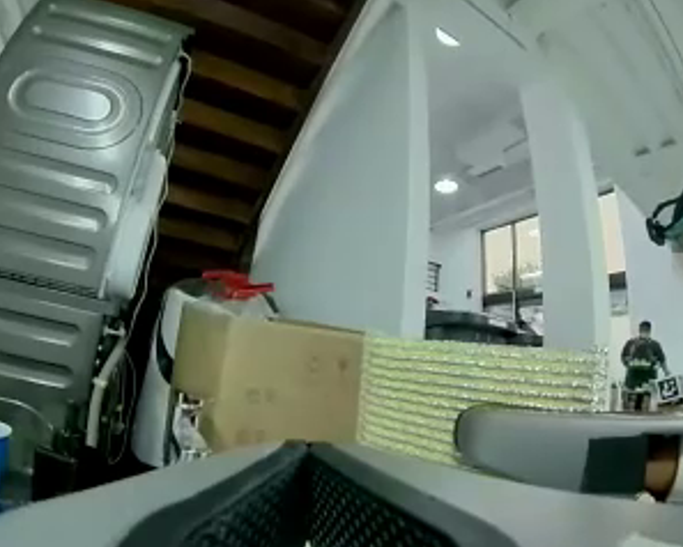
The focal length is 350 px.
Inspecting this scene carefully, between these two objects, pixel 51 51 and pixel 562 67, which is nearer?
pixel 51 51

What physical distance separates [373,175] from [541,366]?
1.277 meters

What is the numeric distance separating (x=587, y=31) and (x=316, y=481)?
8.022ft

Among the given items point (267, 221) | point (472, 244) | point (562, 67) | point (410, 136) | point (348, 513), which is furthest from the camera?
point (472, 244)

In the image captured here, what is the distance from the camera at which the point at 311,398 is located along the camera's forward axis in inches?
24.05

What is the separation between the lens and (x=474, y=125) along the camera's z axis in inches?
104.81

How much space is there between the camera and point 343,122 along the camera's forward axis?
167.7cm

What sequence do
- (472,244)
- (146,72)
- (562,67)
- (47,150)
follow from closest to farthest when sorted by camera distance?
(47,150) < (146,72) < (562,67) < (472,244)

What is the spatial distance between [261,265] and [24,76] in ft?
5.921

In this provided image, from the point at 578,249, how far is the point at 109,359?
1.755 meters

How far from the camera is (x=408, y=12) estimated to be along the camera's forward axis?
1375 mm

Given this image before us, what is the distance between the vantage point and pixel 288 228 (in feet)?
6.618

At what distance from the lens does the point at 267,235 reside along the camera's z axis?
235.9cm

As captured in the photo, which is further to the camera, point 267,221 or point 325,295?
point 267,221

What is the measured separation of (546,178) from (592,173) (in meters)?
0.245

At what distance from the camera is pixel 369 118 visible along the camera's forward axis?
4.827ft

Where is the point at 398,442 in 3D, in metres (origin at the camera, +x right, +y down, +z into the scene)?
(0.030, 0.084, 0.163)

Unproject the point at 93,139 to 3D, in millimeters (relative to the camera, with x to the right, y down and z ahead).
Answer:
(-594, -332, 682)

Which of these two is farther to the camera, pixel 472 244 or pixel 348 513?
pixel 472 244

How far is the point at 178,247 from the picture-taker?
91.01 inches

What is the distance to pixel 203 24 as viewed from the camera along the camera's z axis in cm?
136.3

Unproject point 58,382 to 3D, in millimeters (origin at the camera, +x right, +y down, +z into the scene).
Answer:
(-596, 238, 579)

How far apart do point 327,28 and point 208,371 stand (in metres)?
1.737
